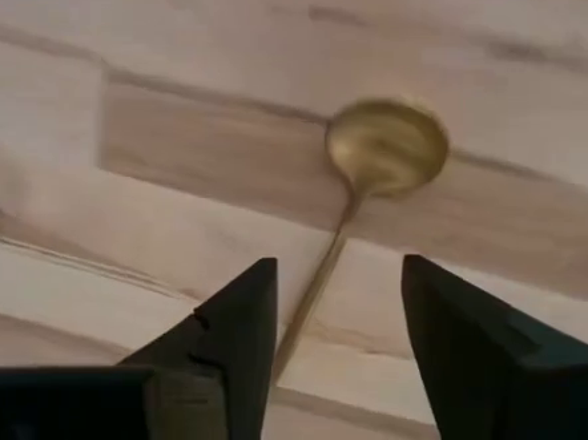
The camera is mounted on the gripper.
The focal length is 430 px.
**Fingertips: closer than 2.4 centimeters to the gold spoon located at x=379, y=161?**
no

